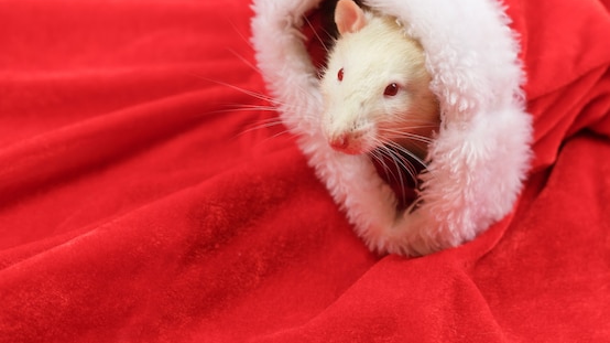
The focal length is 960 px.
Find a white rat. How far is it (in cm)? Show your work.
Position in the image: (378, 90)
Edges: (351, 0), (402, 185)
Apparent span = √((402 - 351)² + (185 - 0)²) = 192 px
True span ≈ 7.2 cm
Distance from the camera = focal length × true span / apparent span = 960 × 7.2 / 192 = 36.0 cm
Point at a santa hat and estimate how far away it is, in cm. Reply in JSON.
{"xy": [450, 62], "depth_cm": 34.6}
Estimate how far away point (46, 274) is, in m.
0.35
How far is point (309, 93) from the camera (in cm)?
39.4
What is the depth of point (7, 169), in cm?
40.0
